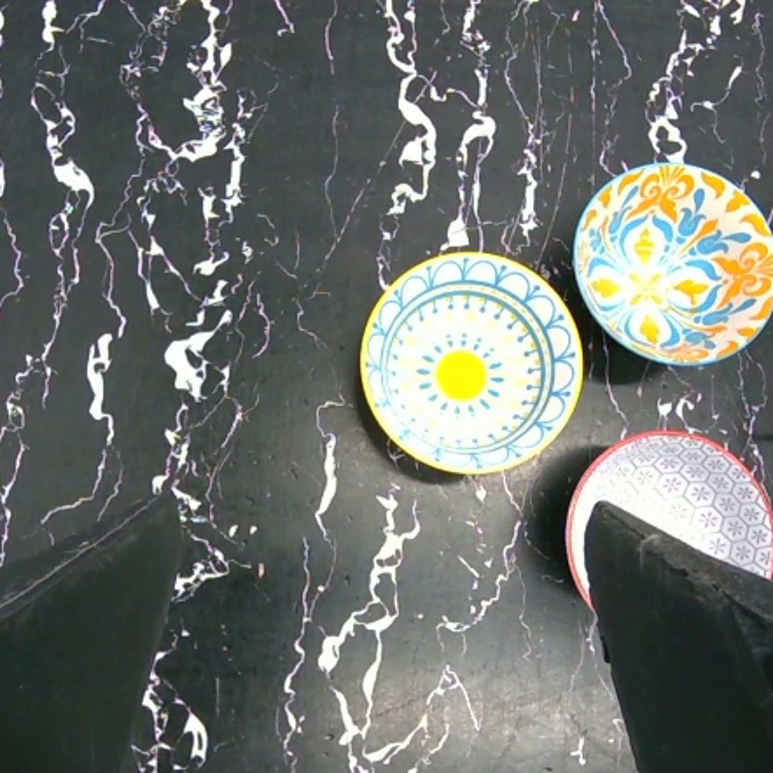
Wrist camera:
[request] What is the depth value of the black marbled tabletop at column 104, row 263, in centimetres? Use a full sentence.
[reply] In camera coordinates, the black marbled tabletop at column 104, row 263 has a depth of 42.1 centimetres.
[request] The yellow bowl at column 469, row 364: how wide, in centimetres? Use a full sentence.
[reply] Side to side, the width of the yellow bowl at column 469, row 364 is about 12.1 centimetres.
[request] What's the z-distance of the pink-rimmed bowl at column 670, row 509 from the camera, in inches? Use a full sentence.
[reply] Along the camera's viewing axis, the pink-rimmed bowl at column 670, row 509 is 15.5 inches out.
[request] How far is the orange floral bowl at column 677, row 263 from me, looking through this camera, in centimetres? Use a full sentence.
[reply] The distance between the lens and the orange floral bowl at column 677, row 263 is 43.5 centimetres.
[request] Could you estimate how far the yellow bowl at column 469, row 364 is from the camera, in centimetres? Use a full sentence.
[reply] Measured from the camera, the yellow bowl at column 469, row 364 is 41.9 centimetres away.
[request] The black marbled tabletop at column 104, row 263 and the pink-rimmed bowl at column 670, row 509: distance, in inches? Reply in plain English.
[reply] Straight-line distance, the black marbled tabletop at column 104, row 263 to the pink-rimmed bowl at column 670, row 509: 14.6 inches.
